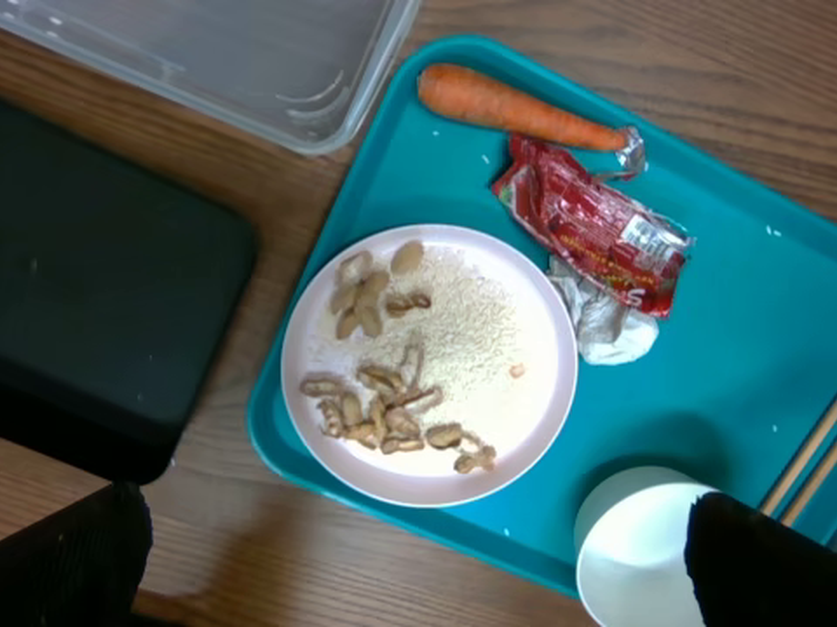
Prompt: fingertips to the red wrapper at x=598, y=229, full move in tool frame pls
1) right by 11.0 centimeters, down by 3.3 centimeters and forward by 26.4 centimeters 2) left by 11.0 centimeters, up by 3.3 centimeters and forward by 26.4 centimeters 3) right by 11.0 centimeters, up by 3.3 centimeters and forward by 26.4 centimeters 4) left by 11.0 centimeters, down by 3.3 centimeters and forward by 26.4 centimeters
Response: 1

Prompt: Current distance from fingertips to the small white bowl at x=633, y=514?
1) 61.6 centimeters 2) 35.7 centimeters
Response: 2

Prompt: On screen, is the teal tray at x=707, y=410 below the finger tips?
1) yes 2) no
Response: 2

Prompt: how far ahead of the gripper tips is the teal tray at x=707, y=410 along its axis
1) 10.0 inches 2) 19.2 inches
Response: 1

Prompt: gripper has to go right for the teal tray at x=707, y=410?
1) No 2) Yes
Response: 2

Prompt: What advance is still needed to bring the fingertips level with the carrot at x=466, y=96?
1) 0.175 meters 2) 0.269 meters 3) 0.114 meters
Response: 2

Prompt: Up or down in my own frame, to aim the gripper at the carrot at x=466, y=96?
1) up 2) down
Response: 1

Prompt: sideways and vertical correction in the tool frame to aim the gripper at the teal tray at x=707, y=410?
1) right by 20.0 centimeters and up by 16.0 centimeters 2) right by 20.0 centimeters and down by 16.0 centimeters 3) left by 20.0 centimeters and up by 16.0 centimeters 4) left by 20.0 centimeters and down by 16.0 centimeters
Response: 2

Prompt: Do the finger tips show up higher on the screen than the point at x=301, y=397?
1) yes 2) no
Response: 2

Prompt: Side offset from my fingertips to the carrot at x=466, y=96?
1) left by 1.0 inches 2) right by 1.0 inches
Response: 2

